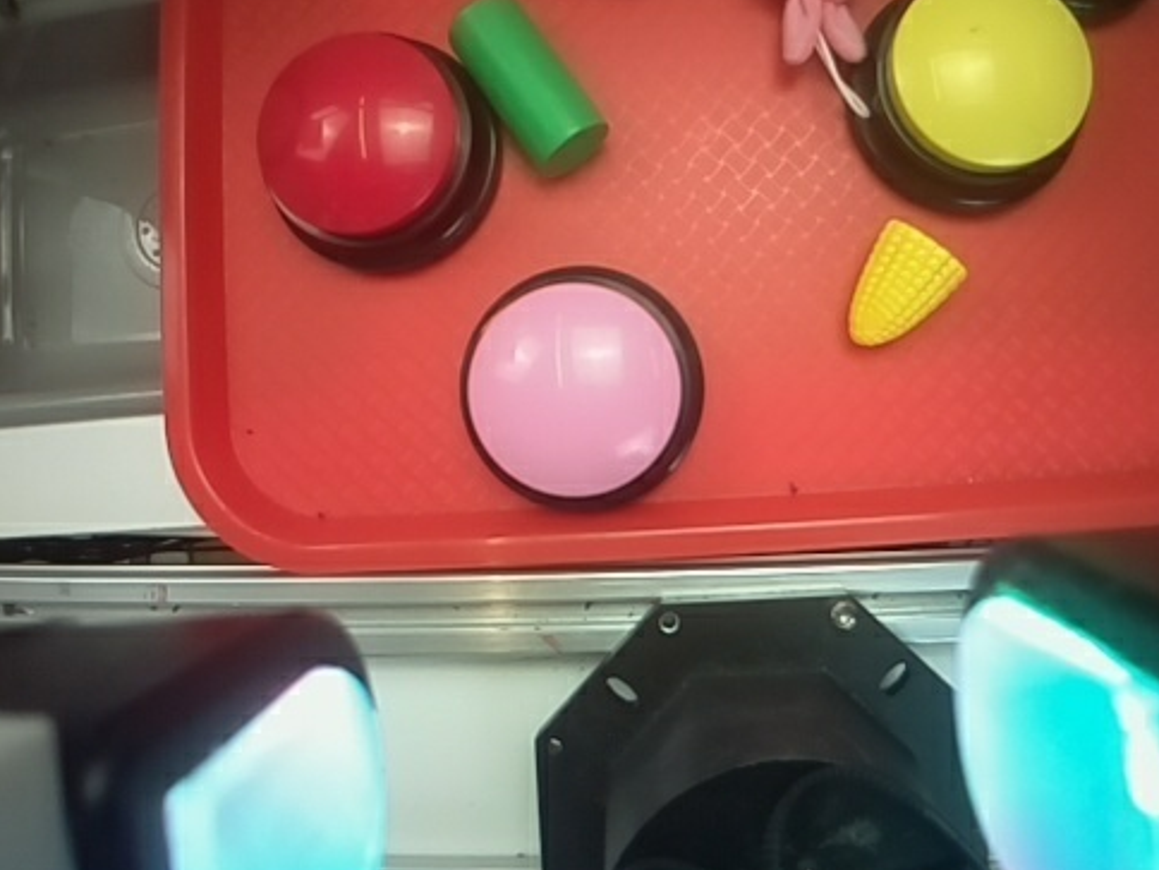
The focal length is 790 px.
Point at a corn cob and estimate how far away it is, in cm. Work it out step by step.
Pixel: (903, 284)
Opposite edges: (857, 343), (935, 240)
Size in the image = sqrt((935 - 857)^2 + (343 - 240)^2) = 129 px
Real size: about 4.4 cm
Distance = focal length * real size / size in the image = 790 * 4.4 / 129 = 26.9 cm
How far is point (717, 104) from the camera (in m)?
0.297
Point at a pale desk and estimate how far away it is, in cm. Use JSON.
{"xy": [51, 490], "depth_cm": 28.6}
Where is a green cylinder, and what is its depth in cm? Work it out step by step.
Pixel: (532, 82)
Opposite edges: (472, 1), (582, 163)
Size in the image = sqrt((582 - 472)^2 + (163 - 1)^2) = 196 px
Real size: about 6.6 cm
Distance = focal length * real size / size in the image = 790 * 6.6 / 196 = 26.6 cm
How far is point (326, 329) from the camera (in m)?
0.291
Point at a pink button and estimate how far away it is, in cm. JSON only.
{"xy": [580, 387], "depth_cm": 25.8}
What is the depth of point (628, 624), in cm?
28.3
